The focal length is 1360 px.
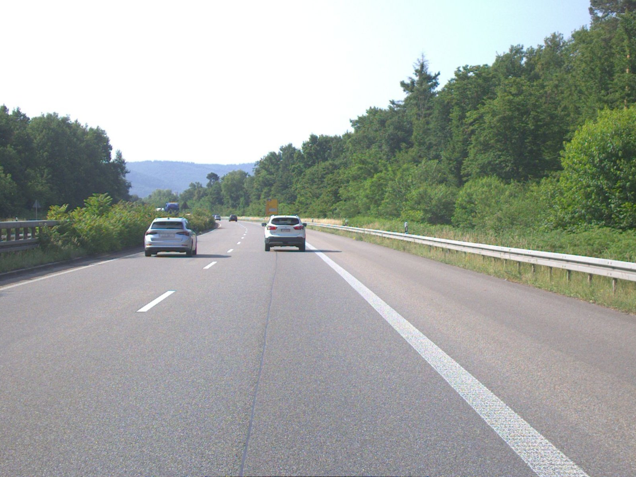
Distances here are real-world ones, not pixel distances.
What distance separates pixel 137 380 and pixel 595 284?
1519 centimetres

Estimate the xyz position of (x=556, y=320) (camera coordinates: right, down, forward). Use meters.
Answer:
(3.58, 1.22, 20.51)

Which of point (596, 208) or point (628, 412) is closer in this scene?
point (628, 412)

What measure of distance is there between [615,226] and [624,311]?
53.0 feet

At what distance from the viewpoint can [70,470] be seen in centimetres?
821

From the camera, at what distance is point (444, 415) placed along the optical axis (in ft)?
35.2

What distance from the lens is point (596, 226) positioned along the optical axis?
39004mm

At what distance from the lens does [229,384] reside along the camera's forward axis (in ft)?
40.4

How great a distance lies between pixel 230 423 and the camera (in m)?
10.1

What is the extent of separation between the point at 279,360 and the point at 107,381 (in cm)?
247

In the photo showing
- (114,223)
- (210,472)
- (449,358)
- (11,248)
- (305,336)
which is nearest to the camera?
(210,472)

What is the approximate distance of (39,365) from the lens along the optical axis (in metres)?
14.0

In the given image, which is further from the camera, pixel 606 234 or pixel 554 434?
pixel 606 234

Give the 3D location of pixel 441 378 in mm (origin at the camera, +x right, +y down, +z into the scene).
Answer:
(1172, 1323, 12988)

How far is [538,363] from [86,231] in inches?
1359

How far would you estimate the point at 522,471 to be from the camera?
8323 millimetres

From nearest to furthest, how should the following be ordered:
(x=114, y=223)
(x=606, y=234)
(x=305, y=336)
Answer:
(x=305, y=336), (x=606, y=234), (x=114, y=223)

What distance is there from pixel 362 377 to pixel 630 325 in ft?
24.7

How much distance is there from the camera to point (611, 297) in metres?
24.3

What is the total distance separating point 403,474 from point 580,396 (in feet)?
13.3

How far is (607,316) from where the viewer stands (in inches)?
840

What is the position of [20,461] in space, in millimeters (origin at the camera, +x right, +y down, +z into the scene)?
(-1888, 1404, 8632)

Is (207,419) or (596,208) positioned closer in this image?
(207,419)
